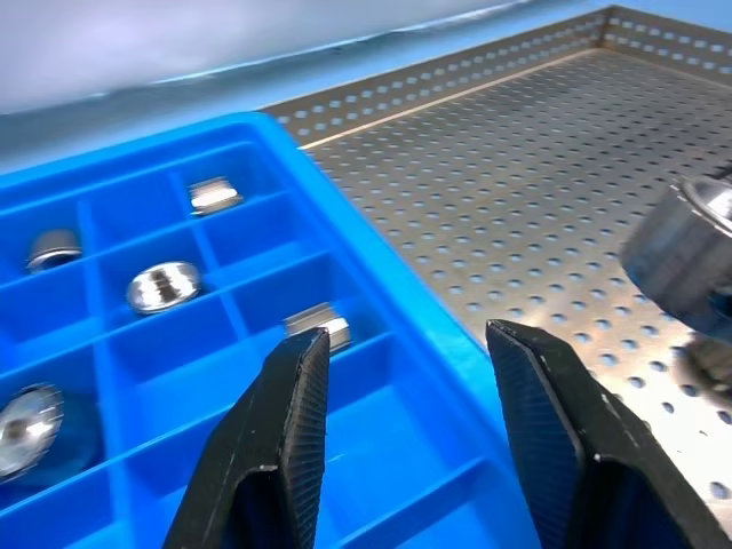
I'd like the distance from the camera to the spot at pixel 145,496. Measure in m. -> 0.148 m
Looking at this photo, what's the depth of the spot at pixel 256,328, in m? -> 0.213 m
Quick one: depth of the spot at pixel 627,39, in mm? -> 450 mm
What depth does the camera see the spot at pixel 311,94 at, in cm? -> 37.0 cm
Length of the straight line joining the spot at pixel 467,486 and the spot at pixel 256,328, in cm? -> 11.8 cm
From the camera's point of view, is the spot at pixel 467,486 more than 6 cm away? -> Yes
